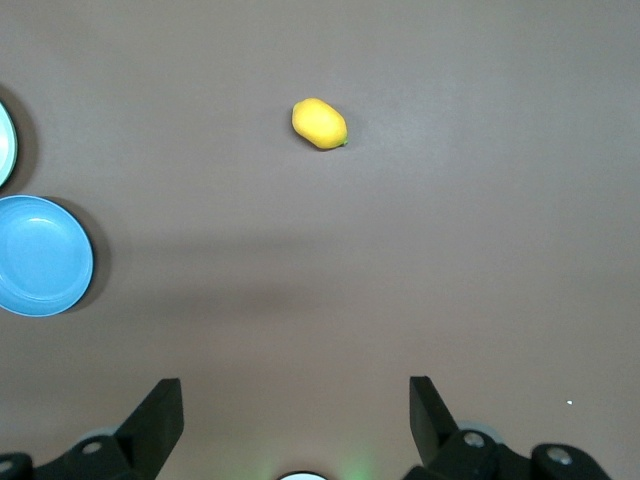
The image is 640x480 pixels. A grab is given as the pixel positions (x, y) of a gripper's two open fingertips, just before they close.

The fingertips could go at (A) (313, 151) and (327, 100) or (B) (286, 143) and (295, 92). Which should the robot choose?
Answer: A

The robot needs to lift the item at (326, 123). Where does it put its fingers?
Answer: [[305, 146], [334, 103]]

